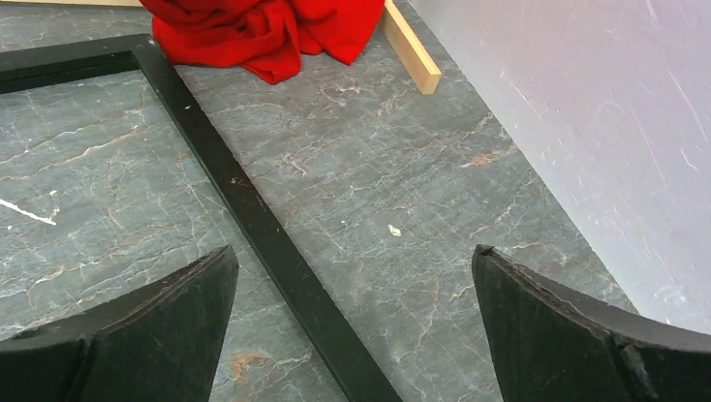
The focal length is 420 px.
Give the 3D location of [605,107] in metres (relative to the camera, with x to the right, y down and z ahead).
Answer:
(0.195, -0.073, 0.324)

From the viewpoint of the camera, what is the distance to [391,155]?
32.9cm

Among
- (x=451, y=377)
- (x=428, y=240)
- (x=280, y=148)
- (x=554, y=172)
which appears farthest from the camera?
(x=554, y=172)

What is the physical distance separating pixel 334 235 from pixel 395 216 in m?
0.048

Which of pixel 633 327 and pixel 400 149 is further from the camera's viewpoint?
pixel 400 149

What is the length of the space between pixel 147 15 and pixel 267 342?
0.317m

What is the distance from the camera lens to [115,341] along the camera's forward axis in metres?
0.075

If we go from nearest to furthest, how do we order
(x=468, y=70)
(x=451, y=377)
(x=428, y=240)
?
(x=451, y=377) → (x=428, y=240) → (x=468, y=70)

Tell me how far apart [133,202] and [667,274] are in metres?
0.371

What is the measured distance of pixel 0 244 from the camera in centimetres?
22.1

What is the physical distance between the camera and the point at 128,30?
355 mm

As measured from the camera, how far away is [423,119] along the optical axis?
36.6 centimetres

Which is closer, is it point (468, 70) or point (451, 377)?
point (451, 377)

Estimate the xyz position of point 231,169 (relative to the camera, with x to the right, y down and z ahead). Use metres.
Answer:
(-0.078, -0.020, 0.264)

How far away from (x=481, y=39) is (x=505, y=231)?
0.225 m

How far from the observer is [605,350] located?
0.069m

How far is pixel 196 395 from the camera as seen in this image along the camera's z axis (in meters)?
0.111

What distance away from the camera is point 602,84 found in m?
0.323

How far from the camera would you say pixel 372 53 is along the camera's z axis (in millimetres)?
414

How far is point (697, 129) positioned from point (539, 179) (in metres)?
0.109

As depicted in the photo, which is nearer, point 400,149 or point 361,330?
point 361,330

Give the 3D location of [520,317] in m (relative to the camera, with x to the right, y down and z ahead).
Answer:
(0.042, 0.030, 0.106)
